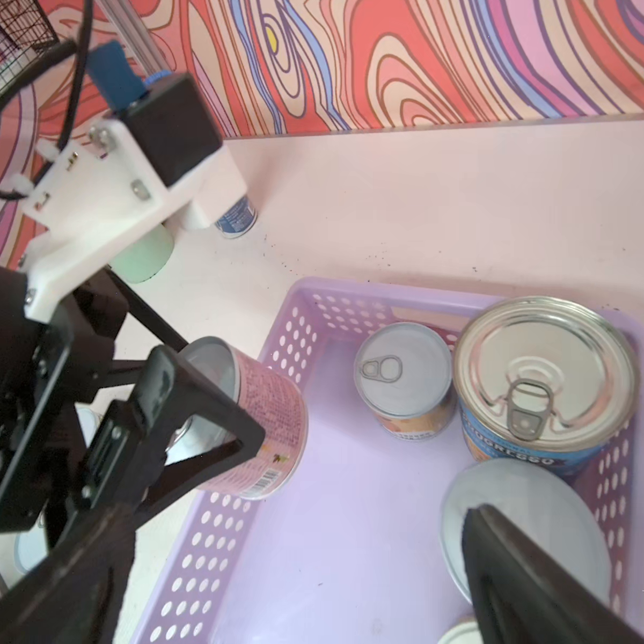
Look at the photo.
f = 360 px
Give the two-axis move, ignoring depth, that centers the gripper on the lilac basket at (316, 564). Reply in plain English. Shift it 0.9 cm right and 21.1 cm down.
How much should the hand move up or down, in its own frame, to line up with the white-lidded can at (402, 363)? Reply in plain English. In gripper coordinates, the vertical correction needed to align with the white-lidded can at (402, 363) is 6.9 cm down.
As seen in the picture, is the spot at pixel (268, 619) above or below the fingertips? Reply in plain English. The spot at pixel (268, 619) appears below the fingertips in the picture.
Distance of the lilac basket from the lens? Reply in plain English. That's 29.6 cm.
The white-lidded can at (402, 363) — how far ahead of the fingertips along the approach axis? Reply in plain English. 18.2 cm.
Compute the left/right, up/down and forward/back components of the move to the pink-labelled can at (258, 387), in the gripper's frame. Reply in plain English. It's 2.7 cm left, 3.6 cm down and 10.6 cm forward.
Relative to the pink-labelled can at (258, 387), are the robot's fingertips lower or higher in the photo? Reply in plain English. The robot's fingertips are lower in the photo.
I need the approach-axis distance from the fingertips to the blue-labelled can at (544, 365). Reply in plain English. 10.8 cm from the fingertips.
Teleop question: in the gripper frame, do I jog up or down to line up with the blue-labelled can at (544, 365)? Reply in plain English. To aim directly at the blue-labelled can at (544, 365), the end effector must shift, in its own frame, down.
